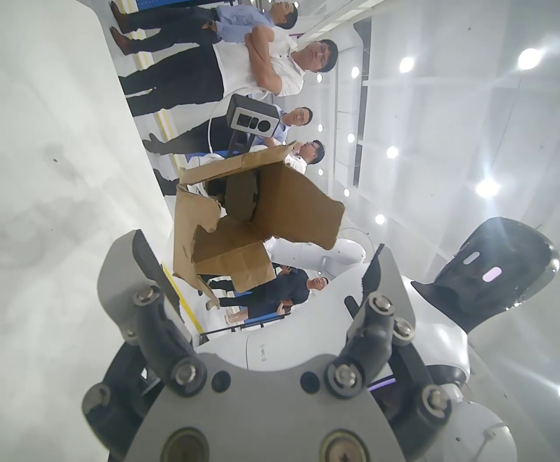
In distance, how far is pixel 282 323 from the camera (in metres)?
0.518

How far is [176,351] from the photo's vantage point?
2.55 inches

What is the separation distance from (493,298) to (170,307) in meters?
0.600

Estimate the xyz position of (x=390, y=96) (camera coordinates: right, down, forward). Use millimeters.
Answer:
(2072, -2327, 3394)

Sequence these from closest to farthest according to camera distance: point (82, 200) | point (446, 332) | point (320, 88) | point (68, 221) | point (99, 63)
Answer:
1. point (68, 221)
2. point (82, 200)
3. point (446, 332)
4. point (99, 63)
5. point (320, 88)

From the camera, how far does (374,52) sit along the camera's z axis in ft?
10.913

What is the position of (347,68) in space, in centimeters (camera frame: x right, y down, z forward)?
(157.8, -330.3, 399.5)

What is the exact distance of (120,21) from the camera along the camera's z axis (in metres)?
1.728

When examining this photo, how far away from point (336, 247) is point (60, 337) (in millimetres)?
618

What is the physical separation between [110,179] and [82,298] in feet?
0.817

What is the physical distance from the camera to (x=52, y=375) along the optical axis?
218 millimetres

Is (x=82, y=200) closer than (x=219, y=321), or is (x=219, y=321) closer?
(x=82, y=200)

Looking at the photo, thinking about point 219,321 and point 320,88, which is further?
point 320,88

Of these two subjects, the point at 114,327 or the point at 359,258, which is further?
the point at 359,258

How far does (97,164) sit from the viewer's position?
1.263ft

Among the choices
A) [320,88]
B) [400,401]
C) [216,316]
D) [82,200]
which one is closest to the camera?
[400,401]

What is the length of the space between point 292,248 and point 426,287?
1.162 ft

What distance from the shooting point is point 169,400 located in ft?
0.172

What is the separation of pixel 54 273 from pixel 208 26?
2296 mm

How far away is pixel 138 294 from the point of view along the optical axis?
0.075 meters

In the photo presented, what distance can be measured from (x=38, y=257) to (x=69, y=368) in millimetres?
146

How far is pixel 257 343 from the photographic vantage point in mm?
488

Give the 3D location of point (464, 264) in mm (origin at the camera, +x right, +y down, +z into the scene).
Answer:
(436, 66, 441)
